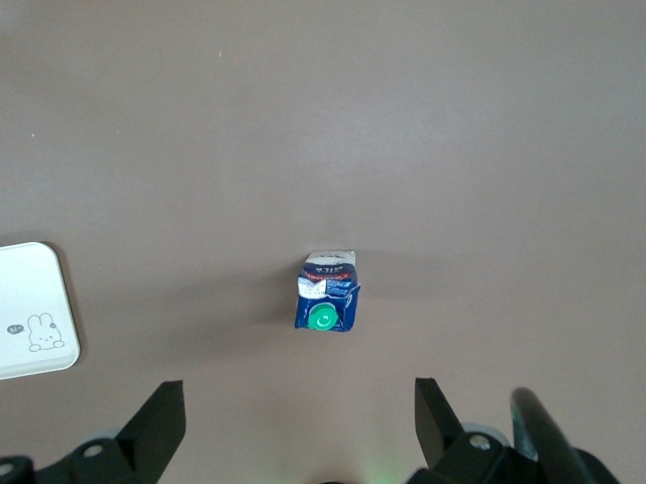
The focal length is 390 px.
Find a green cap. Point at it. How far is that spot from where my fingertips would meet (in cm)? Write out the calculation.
Where the fingertips would meet: at (299, 385), depth ≈ 16.4 cm
Green cap: at (324, 317), depth ≈ 45.9 cm
Forward = object depth − fingertip depth = 45.9 − 16.4 = 29.5 cm
Right of the fingertips ≈ 1.0 cm
Down from the fingertips ≈ 2.7 cm
Distance = √(forward² + right² + down²) = √(29.5² + 1.0² + 2.7²) = 29.6 cm
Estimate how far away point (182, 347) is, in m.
0.656
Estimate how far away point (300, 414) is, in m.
0.674
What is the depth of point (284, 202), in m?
0.625
